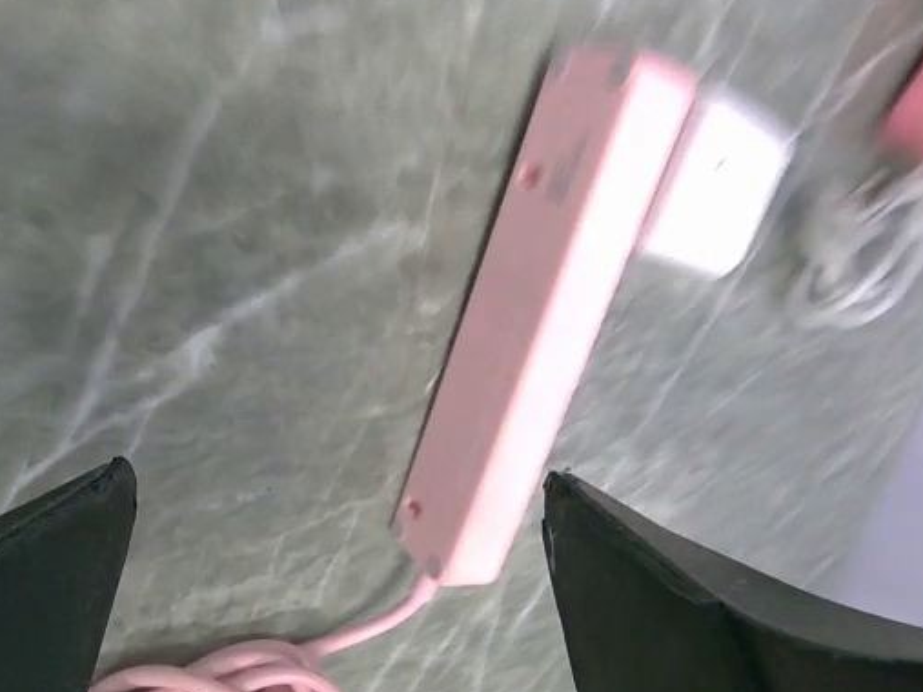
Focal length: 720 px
Which side should I shove the pink power strip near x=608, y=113 from, left or right, so it slides out of the frame across the closer side edge?
A. right
B. left
B. left
Which side edge, right or left, would the pink power strip leave the frame through if it took the longest horizontal path out?
A. left
B. right
A. left
